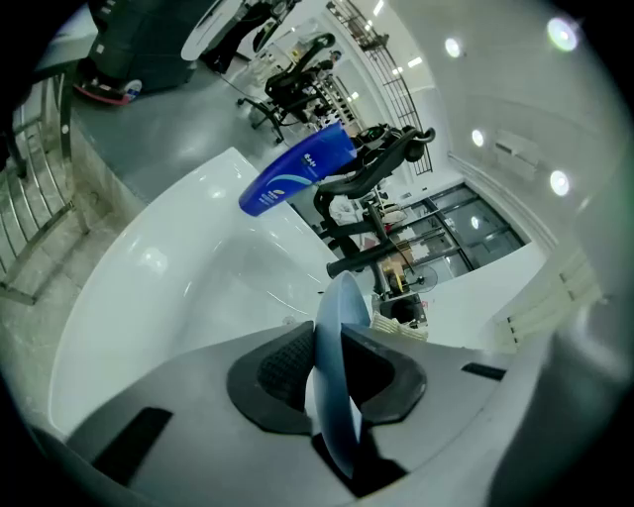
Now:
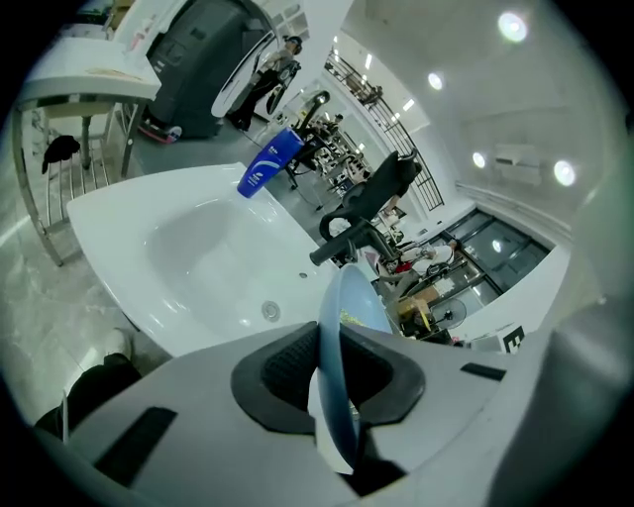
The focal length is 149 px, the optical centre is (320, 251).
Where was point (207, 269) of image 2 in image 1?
[223, 315]
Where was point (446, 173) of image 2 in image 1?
[440, 142]
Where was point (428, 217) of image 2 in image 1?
[414, 181]
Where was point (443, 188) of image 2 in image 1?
[434, 155]
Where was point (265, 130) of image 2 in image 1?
[246, 70]
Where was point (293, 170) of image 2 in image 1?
[280, 121]
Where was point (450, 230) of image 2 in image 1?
[433, 198]
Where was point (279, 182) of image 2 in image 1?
[261, 134]
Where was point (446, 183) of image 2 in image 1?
[438, 151]
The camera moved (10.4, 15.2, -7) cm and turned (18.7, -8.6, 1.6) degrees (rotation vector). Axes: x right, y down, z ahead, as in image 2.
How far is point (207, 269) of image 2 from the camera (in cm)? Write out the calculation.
Same point in image 1: (223, 315)
Lens distortion: too large to triangulate
Depth by eye ≈ 27.3 cm
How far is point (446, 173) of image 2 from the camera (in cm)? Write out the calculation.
Same point in image 1: (440, 142)
Lens distortion: too large to triangulate
Depth by eye ≈ 402.0 cm
